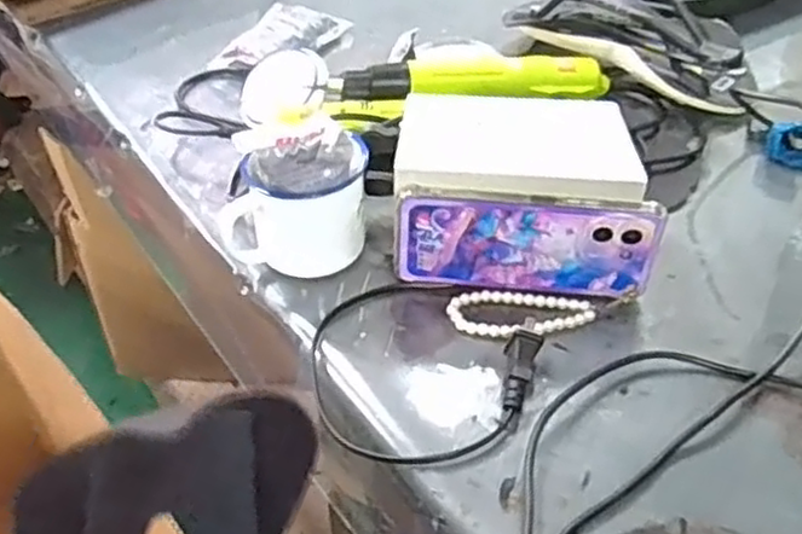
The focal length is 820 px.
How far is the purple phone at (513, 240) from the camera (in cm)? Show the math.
Edges: (394, 240), (657, 250)
Actual size across the view ~ 17.5 cm
Size in the image = sqrt((657 - 394)**2 + (250 - 240)**2) = 263 px
Depth = focal length * actual size / size in the image = 820 * 17.5 / 263 = 54.6 cm
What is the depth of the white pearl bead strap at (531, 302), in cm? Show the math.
Edges: (445, 309), (593, 321)
Actual size across the view ~ 10.0 cm
Size in the image = sqrt((593 - 445)**2 + (321 - 309)**2) = 148 px
Depth = focal length * actual size / size in the image = 820 * 10.0 / 148 = 55.4 cm
